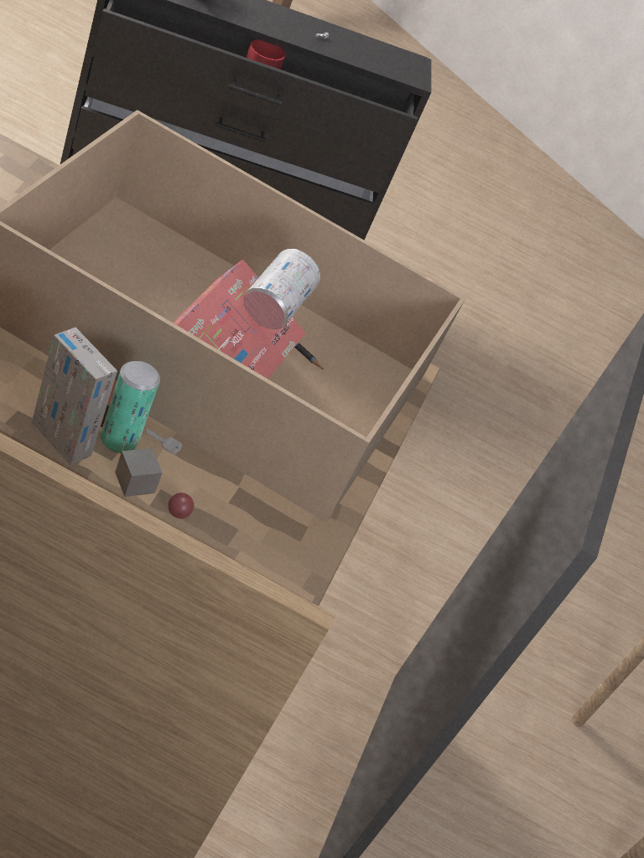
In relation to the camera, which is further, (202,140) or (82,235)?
(202,140)

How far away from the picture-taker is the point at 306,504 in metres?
1.75

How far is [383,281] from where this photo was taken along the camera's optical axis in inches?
77.57

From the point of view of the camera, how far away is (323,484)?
1.72 metres

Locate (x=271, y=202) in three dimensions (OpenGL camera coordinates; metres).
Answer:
(-0.080, 0.357, -1.973)

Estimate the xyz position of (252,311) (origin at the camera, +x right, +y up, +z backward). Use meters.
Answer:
(-0.101, 0.172, -1.834)

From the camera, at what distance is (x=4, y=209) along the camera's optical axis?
1716 mm

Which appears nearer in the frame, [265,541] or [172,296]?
[265,541]

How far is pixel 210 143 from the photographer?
3120 millimetres

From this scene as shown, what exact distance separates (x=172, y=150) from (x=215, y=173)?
0.08 meters

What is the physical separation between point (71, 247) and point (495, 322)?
1.82 m

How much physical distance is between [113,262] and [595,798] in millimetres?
1461

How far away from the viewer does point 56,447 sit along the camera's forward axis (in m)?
1.68

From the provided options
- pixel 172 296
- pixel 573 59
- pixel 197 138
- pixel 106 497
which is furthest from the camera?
pixel 573 59

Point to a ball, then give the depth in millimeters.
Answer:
[180,505], 1648 millimeters

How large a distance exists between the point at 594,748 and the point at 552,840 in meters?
0.26

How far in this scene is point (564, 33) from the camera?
13.574 feet

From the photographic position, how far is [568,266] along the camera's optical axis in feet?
12.76
